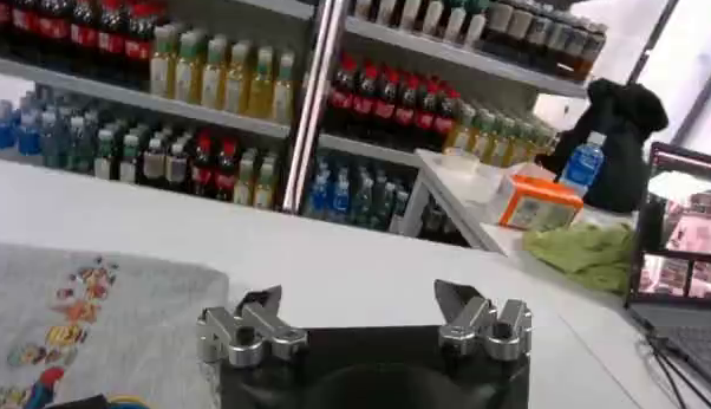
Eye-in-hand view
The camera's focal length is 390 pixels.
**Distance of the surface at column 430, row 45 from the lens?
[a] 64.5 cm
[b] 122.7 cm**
b

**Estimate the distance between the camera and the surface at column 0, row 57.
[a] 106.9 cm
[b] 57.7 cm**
a

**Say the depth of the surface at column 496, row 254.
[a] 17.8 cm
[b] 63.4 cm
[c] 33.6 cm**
b

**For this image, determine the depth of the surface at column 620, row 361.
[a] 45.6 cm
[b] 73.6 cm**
a

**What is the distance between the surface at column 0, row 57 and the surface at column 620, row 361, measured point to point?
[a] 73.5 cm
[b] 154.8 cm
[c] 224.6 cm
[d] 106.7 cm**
b

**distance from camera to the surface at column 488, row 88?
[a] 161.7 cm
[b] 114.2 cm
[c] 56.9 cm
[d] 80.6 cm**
a

